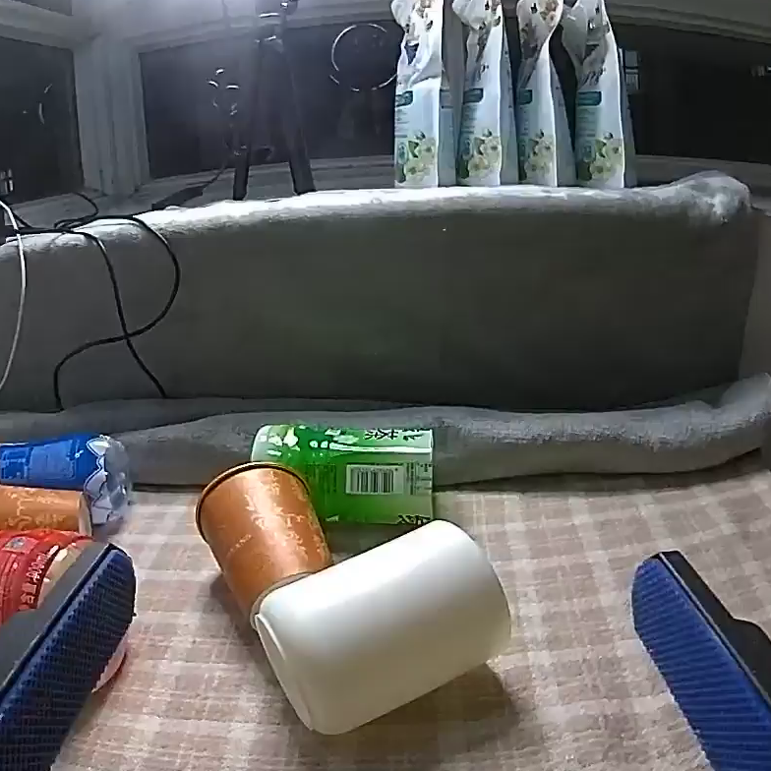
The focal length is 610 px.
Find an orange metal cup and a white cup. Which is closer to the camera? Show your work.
Orange metal cup: pixel (257, 520), depth ≈ 30.6 cm
White cup: pixel (366, 635), depth ≈ 22.3 cm
Comparison: 22.3 < 30.6
Closer: white cup
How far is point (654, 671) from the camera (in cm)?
25.1
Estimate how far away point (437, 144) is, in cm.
55.6
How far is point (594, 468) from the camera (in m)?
0.407
